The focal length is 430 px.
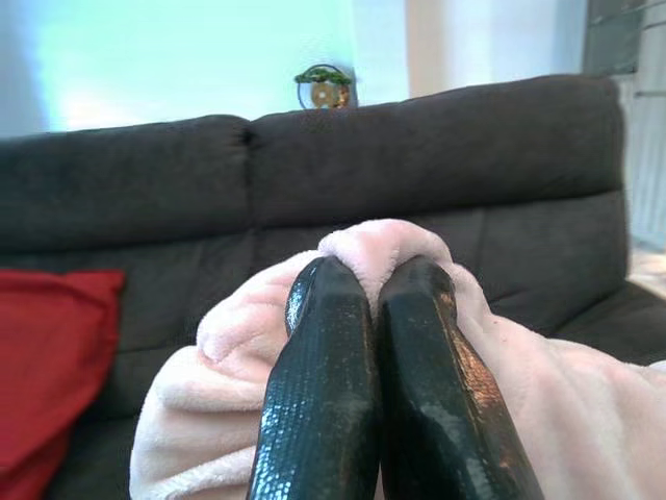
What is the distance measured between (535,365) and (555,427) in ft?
0.05

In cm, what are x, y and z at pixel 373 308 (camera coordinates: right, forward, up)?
(0.7, 7.9, -1.2)

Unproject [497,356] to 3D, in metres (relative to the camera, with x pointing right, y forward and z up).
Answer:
(0.042, 0.107, -0.029)

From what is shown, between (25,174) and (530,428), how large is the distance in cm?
93.3

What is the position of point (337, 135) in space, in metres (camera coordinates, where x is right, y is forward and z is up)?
(0.006, 0.756, 0.192)

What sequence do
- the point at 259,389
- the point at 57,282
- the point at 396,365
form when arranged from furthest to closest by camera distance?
the point at 57,282 → the point at 259,389 → the point at 396,365

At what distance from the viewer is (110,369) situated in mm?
747

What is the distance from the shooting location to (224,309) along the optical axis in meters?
0.11

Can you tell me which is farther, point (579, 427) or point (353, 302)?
point (579, 427)

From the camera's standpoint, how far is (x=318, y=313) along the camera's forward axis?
0.219 ft

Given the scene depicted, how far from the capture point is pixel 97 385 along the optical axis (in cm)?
68.7

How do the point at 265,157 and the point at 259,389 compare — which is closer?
the point at 259,389

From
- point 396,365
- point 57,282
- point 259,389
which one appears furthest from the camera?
point 57,282

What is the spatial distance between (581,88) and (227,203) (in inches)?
26.99

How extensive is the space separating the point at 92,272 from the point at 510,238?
76.7 cm

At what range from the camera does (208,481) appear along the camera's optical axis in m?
0.09

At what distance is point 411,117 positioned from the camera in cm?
75.0

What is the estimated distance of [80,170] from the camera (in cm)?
77.8

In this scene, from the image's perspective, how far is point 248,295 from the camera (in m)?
0.11

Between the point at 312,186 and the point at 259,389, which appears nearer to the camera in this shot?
the point at 259,389

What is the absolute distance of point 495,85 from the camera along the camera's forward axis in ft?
2.55

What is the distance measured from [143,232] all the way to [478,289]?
78.5 centimetres
